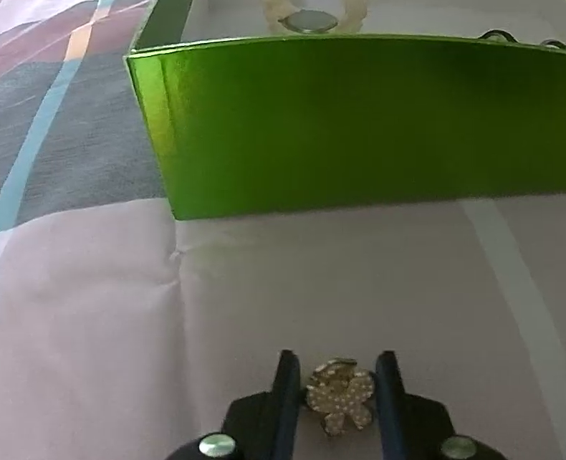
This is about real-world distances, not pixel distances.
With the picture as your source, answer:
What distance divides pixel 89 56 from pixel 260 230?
0.20 metres

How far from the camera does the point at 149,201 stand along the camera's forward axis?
175 mm

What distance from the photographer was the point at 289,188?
15.8 centimetres

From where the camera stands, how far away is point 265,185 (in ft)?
0.51

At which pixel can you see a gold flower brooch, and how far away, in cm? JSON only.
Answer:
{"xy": [340, 395], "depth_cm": 11.8}

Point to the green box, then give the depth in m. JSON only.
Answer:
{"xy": [427, 120], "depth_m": 0.137}

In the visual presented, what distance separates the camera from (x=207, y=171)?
0.15m

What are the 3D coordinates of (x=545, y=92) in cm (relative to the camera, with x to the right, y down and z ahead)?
(8.9, -4.9, 12.7)

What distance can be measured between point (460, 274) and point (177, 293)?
100 mm

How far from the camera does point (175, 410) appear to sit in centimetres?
12.2

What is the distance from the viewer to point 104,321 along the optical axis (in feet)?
0.46

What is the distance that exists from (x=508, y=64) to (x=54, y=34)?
335 mm

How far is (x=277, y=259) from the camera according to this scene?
0.15m

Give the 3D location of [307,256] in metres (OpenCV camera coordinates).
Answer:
(0.008, 0.009, 0.156)

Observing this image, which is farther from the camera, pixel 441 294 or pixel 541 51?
pixel 441 294

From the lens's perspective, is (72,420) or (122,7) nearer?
(72,420)

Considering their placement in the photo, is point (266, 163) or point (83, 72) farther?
point (83, 72)

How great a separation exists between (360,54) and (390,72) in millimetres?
11

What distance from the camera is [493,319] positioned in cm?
13.6
